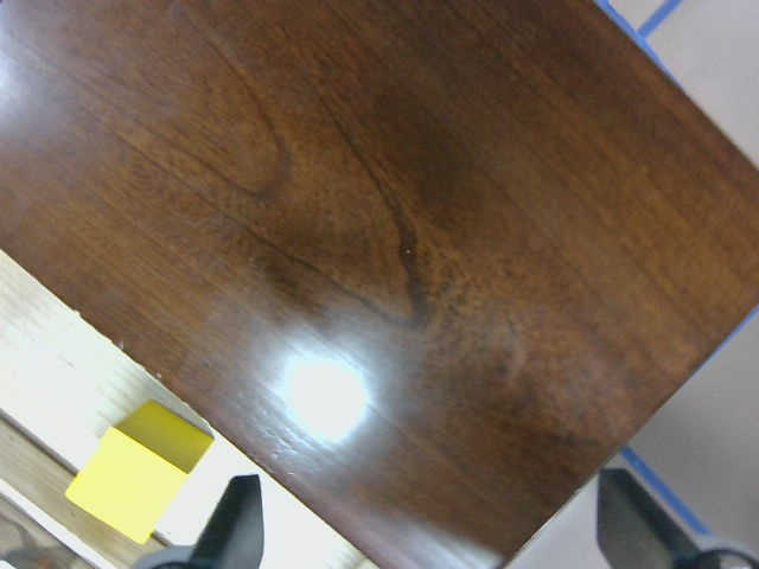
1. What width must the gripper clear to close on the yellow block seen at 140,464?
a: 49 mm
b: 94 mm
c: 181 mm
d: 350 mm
a
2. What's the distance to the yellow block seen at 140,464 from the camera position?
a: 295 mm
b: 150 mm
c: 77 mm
a
